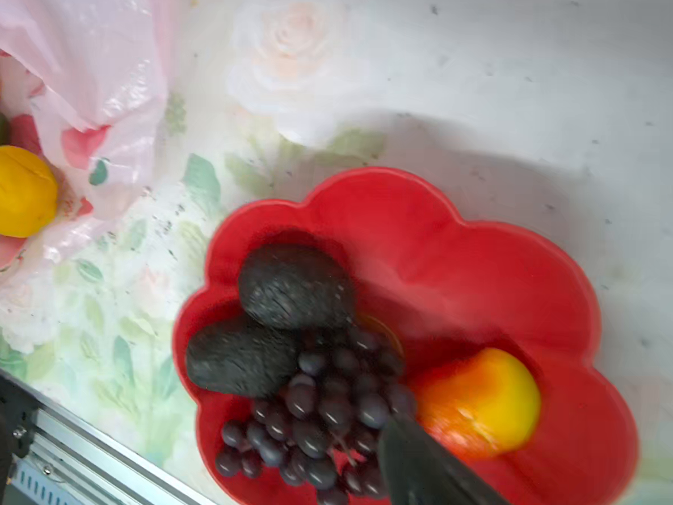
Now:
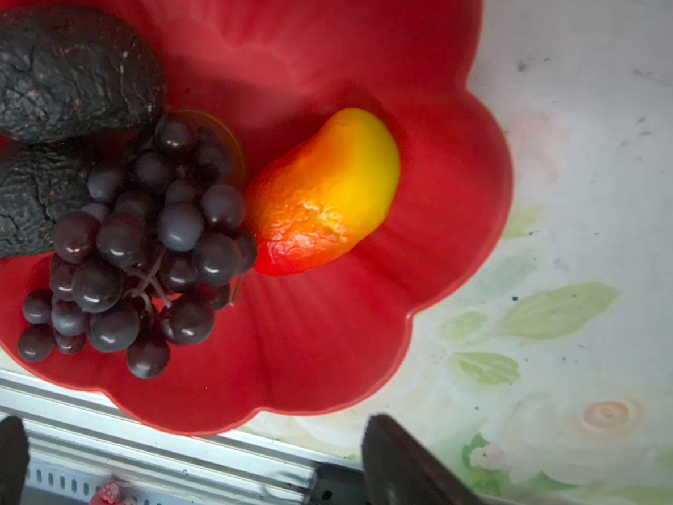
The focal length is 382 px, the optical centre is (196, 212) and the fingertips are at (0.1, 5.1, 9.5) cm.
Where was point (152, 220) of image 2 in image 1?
[352, 400]
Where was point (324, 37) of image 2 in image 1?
[478, 295]
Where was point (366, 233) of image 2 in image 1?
[512, 447]
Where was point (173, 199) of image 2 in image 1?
[364, 387]
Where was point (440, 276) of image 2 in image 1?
[578, 498]
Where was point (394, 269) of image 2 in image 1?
[538, 481]
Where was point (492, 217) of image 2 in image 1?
[621, 462]
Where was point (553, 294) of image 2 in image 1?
out of view
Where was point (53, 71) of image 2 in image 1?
[301, 295]
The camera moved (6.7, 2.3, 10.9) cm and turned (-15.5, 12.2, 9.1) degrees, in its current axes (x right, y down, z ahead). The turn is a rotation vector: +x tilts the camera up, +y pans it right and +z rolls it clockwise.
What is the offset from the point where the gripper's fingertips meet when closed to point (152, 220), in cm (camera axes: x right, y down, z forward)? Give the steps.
Match in image 1: (352, 400)
Lens distortion: small
Corrected for the turn = (352, 400) rotated by (15.5, -12.2, -9.1) degrees = (271, 260)
Parallax in x = 271 − 152 = 119 px
Pixels from centre = 271 − 196 = 75 px
Depth = (focal length × move right − pixels from centre × move ahead) ÷ parallax = (382 × 6.7 − 75 × 10.9) ÷ 119 = (2559.4 − 817.5) ÷ 119 = 1741.9 ÷ 119 = 14.6 cm
Right of the camera = (x − centre x) × depth ÷ focal length = (152 − 196) × 14.6 ÷ 382 = -1.7 cm
Down from the camera = (y − centre y) × depth ÷ focal length = (220 − 212) × 14.6 ÷ 382 = 0.3 cm
Offset = (right, down, depth) − fingertips = (-1.7, 0.3, 14.6) − (0.1, 5.1, 9.5) = (-1.8, -4.8, 5.1) cm
Would the fingertips close on that exact spot? no
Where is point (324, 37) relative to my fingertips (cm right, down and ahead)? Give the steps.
Match in image 1: (478, 295)
Lens distortion: small, but non-square pixels can throw off triangulation
Depth by eye ≈ 15.9 cm
Right of the camera ≈ 5.3 cm
Down from the camera ≈ -6.8 cm
Offset = (right, down, depth) − fingertips = (5.3, -6.8, 15.9) − (0.1, 5.1, 9.5) = (5.2, -11.9, 6.4) cm
Would the fingertips close on that exact spot? no
